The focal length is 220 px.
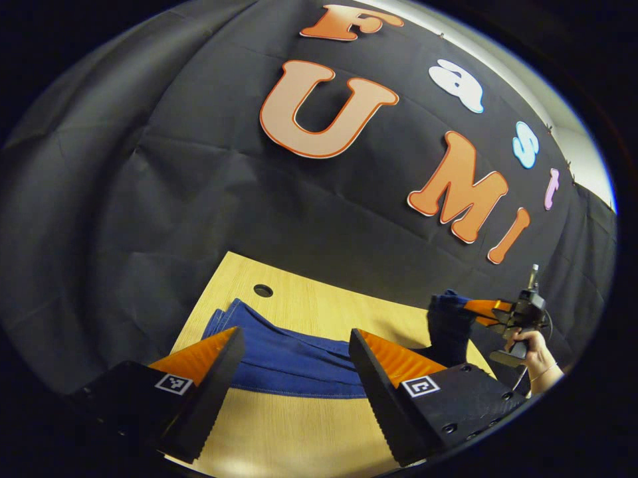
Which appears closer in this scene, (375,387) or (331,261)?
(375,387)

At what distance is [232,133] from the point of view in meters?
0.50

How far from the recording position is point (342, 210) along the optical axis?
0.64m

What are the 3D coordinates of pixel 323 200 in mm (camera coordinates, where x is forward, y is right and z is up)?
(627, 15, 128)

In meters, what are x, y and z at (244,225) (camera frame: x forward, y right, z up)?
(0.659, -0.236, 0.050)

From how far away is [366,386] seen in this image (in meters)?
0.10

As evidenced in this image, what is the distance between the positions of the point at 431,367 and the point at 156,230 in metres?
0.74

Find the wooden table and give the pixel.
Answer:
(298, 432)

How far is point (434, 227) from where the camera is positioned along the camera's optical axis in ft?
2.25

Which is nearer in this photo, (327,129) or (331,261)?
(327,129)

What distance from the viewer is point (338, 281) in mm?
789

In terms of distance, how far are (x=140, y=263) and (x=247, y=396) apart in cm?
58.8

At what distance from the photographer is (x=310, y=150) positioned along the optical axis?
0.54m

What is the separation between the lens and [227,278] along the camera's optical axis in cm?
57.7

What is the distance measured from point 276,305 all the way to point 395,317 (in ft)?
1.60

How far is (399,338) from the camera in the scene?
2.092 ft

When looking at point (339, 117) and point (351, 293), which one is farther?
point (351, 293)

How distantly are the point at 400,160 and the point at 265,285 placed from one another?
1.925ft
